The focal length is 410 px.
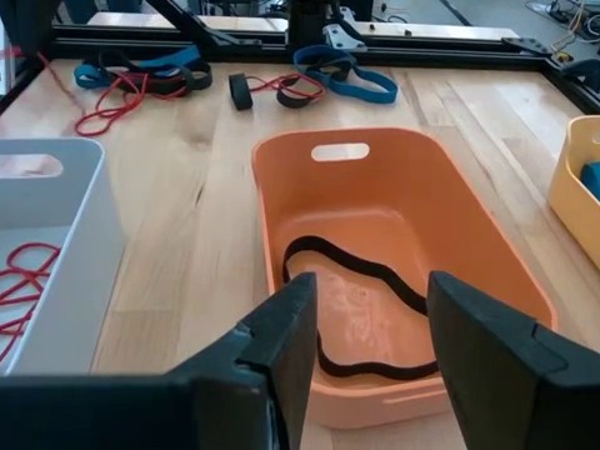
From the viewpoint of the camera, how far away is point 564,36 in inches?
121.97

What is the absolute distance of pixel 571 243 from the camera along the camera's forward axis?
13.38 inches

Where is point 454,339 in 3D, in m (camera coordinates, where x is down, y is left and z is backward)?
(0.024, -0.033, -0.083)

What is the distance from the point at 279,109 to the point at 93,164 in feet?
0.814

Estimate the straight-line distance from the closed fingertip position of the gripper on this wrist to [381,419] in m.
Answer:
0.141

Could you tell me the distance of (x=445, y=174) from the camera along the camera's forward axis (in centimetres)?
29.5

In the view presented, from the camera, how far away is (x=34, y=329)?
18.6 cm

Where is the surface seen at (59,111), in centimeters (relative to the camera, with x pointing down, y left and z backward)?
(-12.7, 26.9, -47.5)

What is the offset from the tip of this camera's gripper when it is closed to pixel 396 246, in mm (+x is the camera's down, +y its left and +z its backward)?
(0, -61, -221)

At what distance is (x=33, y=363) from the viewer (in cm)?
18.6

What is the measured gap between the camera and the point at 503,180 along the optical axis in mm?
403

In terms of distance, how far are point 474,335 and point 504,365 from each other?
0.011 m

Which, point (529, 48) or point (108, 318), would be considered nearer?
point (108, 318)

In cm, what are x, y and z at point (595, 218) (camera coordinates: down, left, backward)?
(-0.6, -23.7, -30.7)

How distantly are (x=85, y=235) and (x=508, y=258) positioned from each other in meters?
0.245

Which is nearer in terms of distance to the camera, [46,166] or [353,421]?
[353,421]

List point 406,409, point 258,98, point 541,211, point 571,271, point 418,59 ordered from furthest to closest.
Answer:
1. point 418,59
2. point 258,98
3. point 541,211
4. point 571,271
5. point 406,409

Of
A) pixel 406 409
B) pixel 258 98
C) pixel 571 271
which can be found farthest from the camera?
pixel 258 98

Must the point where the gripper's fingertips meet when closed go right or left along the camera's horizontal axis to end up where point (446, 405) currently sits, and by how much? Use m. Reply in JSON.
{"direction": "right", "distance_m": 0.061}

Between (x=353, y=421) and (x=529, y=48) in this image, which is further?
(x=529, y=48)

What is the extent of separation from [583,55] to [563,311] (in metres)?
3.480

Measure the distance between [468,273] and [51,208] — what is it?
1.027 feet

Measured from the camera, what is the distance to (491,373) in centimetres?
6.8

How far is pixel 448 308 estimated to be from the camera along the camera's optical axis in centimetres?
8.6

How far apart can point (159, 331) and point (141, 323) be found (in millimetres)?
15

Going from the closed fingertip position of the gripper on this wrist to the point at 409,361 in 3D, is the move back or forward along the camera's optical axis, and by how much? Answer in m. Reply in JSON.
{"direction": "forward", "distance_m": 0.149}

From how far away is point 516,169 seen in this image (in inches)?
16.44
